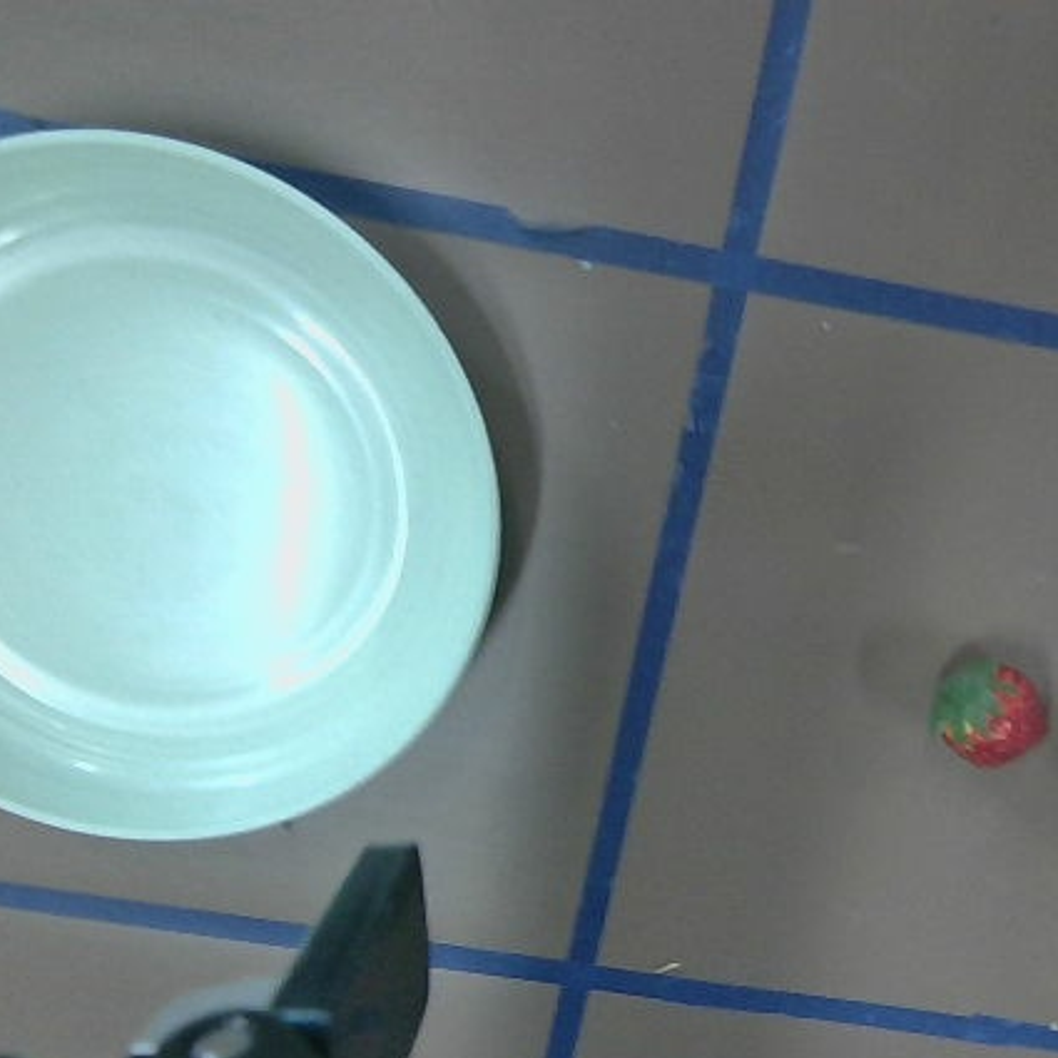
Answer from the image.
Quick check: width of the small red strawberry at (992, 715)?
3 centimetres
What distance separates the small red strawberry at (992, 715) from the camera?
34 centimetres
